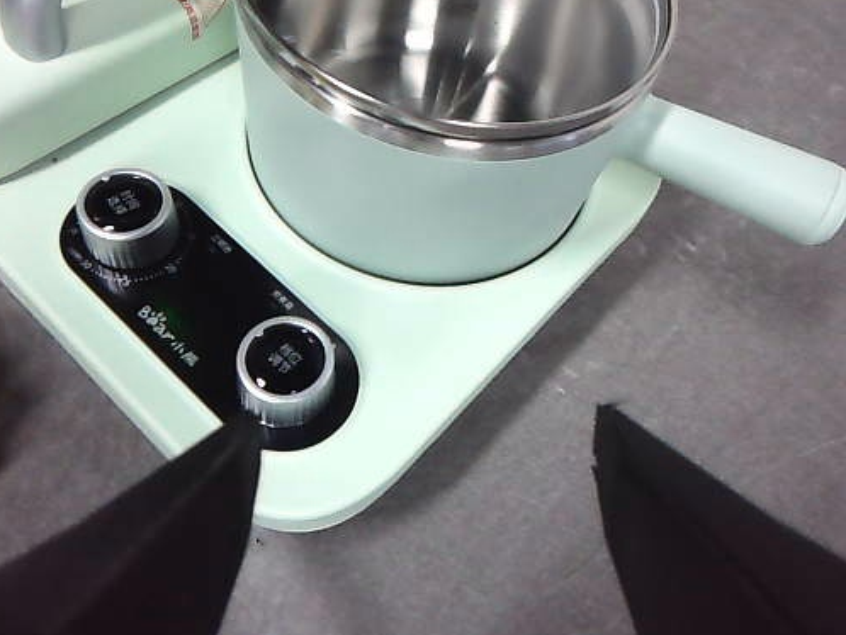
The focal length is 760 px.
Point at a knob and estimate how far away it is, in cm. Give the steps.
Location: (128, 218)
Opposite edges: (115, 170), (140, 267)
Span in pixels = √((140 - 115)² + (267 - 170)²) = 100 px
Physical span ≈ 3.8 cm
Depth = focal length × physical span / span in pixels = 760 × 3.8 / 100 = 28.9 cm
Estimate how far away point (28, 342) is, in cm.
32.3
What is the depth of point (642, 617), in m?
0.102
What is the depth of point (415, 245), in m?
0.279
